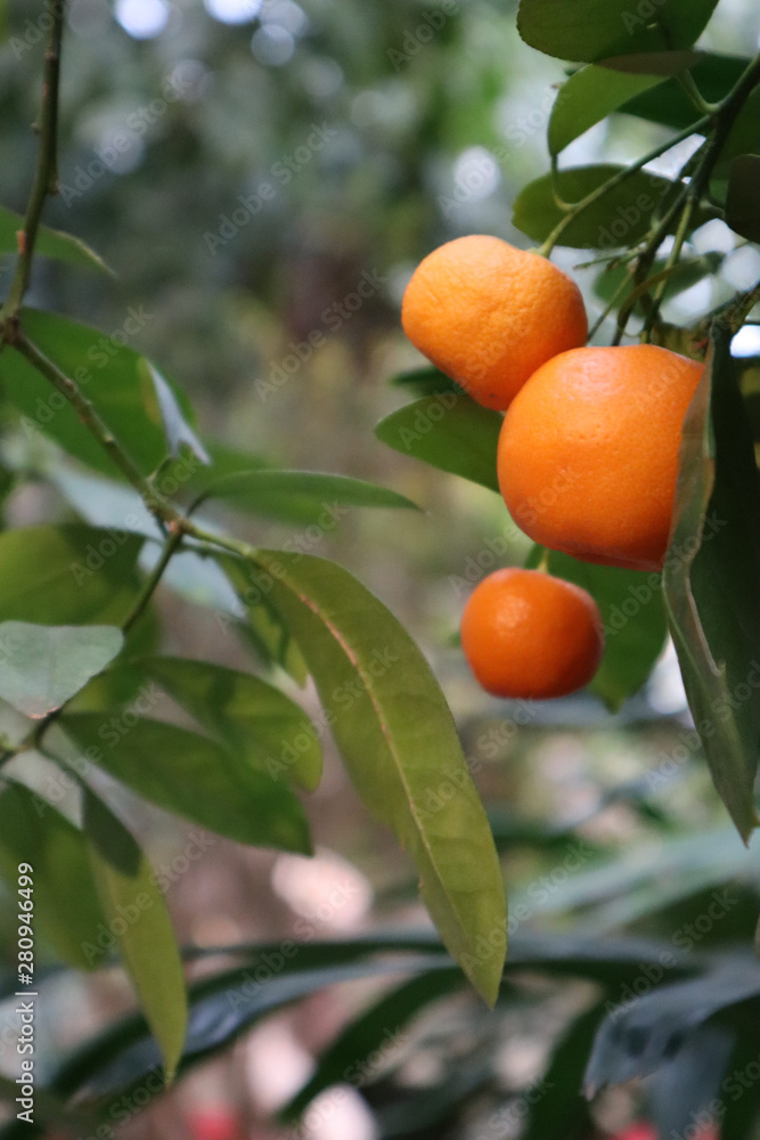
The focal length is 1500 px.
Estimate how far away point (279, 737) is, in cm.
40.9
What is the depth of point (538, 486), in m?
0.320
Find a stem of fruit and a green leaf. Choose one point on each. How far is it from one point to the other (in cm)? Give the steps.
Stem of fruit: at (615, 184), depth ~ 33.9 cm
Green leaf: at (399, 749), depth ~ 34.2 cm
Gap in the image plane ~ 13.7 cm
Depth gap = 34.2 - 33.9 = 0.3 cm
Total distance = sqrt(gap in the image plane**2 + depth gap**2) = sqrt(13.7**2 + 0.3**2) = 13.7 cm
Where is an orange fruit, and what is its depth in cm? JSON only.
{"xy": [598, 452], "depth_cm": 31.2}
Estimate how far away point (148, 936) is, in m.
0.391
